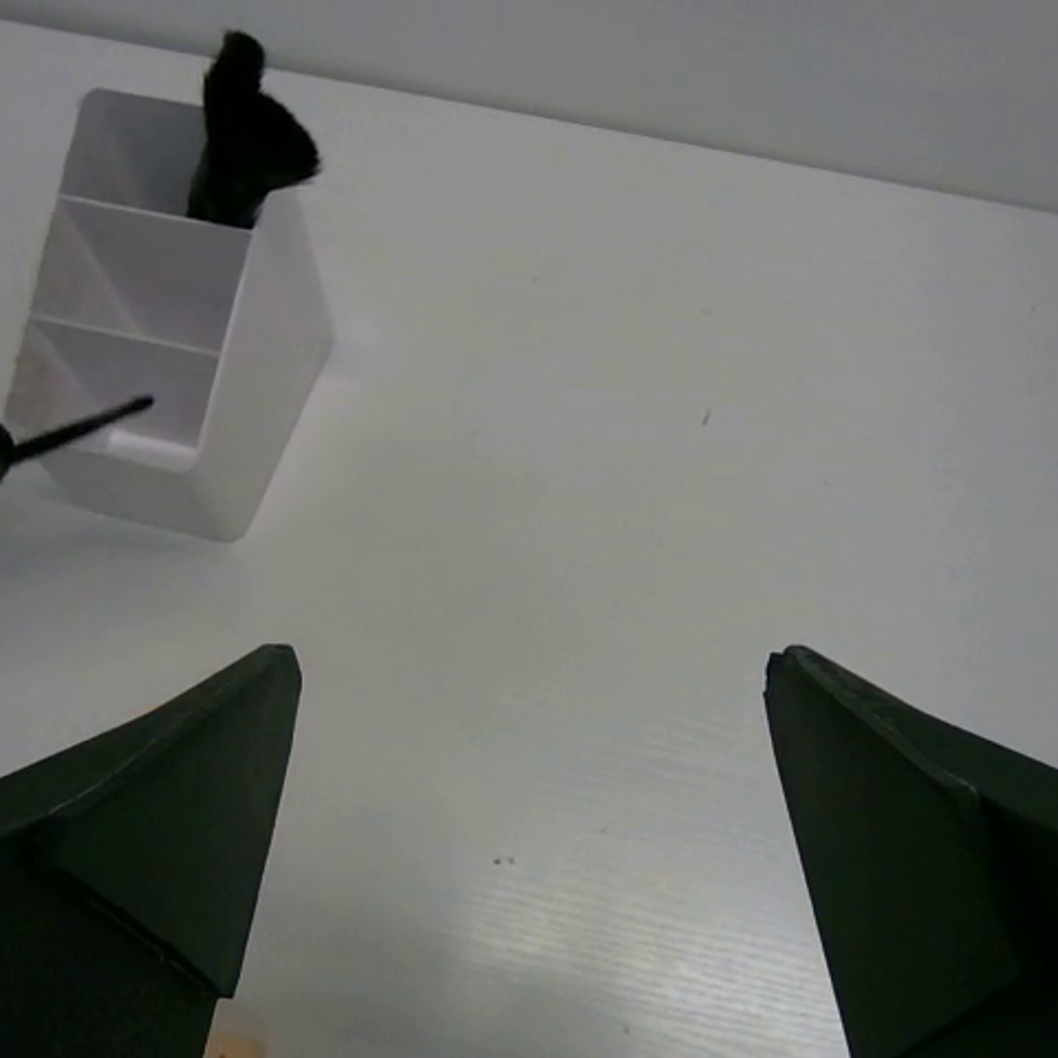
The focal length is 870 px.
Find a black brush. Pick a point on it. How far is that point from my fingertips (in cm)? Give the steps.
Where the fingertips would meet: at (530, 666), depth ≈ 14.9 cm
Black brush: at (245, 144), depth ≈ 33.4 cm
Forward = object depth - fingertip depth = 33.4 - 14.9 = 18.5 cm
Right of the fingertips ≈ -11.4 cm
Down from the fingertips ≈ -17.5 cm
Straight-line distance = sqrt(forward^2 + right^2 + down^2) = sqrt(18.5^2 + (-11.4)^2 + (-17.5)^2) = 27.9 cm
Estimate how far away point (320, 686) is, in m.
0.39
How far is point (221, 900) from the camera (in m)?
0.11
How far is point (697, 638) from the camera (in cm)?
40.9
